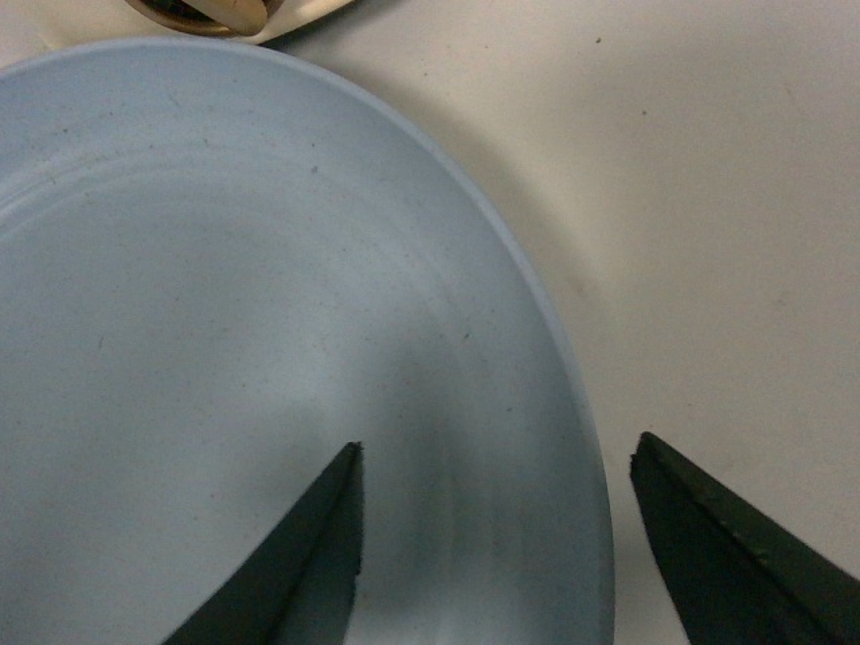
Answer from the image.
Q: Compute the distance along the gripper's forward axis from the finger tips to the light blue plate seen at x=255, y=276.
a. 0.08 m
b. 0.03 m
c. 0.05 m
d. 0.14 m
A: c
Q: Wrist camera view: which way, up or down, to aim the gripper at the light blue plate?
a. up
b. down
A: a
Q: Which way is the light blue plate from the fingertips, left or right, and how far?
a. right by 0.05 m
b. left by 0.05 m
A: b
